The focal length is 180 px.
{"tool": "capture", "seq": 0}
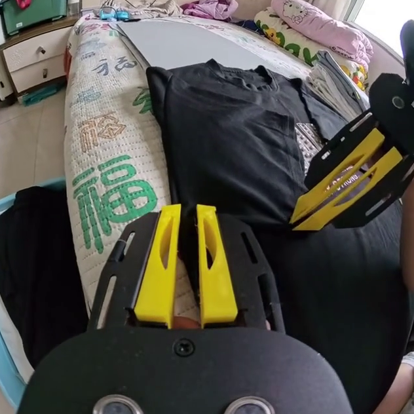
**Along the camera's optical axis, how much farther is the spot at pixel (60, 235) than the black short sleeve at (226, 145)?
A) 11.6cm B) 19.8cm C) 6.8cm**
C

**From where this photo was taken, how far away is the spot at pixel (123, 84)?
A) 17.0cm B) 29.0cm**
B

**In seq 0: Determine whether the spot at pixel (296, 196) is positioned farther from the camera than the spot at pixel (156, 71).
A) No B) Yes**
A

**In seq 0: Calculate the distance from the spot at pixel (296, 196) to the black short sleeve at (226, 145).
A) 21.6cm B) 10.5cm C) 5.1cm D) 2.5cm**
B

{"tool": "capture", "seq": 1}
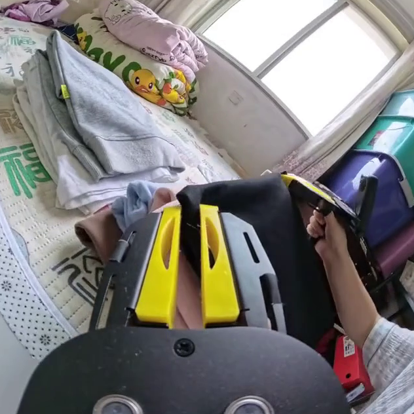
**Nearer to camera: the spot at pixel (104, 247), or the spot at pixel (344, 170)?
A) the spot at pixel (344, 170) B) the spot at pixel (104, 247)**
B

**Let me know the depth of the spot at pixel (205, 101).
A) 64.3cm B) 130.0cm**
B

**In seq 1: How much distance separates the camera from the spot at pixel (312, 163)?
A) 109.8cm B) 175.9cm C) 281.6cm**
A

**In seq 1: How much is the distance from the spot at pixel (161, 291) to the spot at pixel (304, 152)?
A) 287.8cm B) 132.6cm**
B

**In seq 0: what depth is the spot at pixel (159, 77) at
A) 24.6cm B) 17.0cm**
A

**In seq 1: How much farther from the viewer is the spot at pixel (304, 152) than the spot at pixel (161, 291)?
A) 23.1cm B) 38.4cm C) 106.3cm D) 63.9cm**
C

